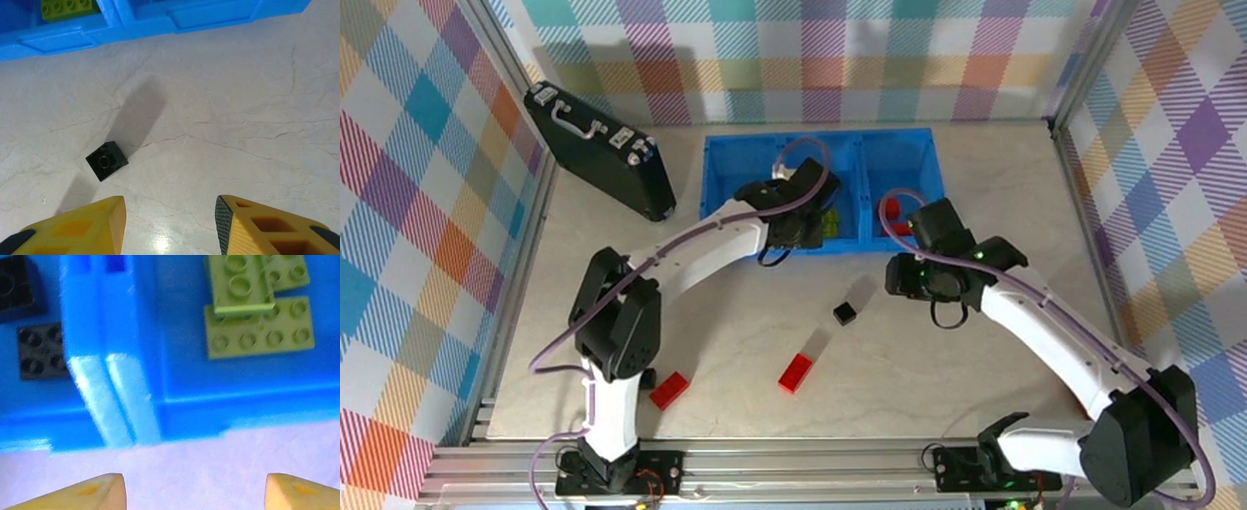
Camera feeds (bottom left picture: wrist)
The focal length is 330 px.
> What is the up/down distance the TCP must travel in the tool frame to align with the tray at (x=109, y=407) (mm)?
6 mm up.
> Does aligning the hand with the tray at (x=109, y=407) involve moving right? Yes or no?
No.
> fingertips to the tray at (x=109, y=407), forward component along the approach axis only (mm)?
34 mm.
